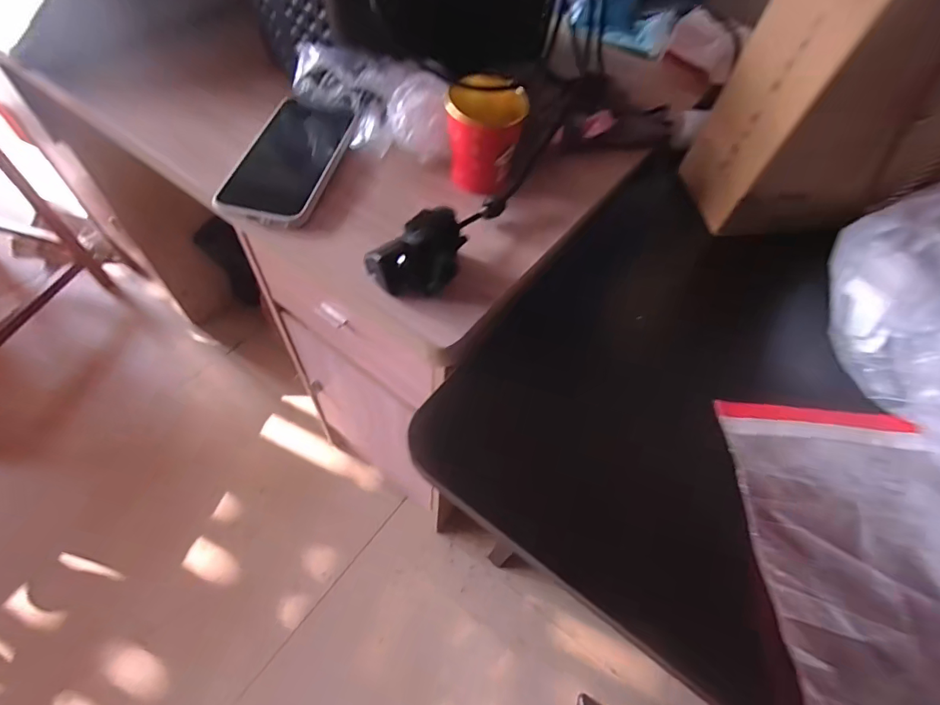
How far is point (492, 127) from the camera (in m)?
0.364
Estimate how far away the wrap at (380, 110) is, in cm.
41.4
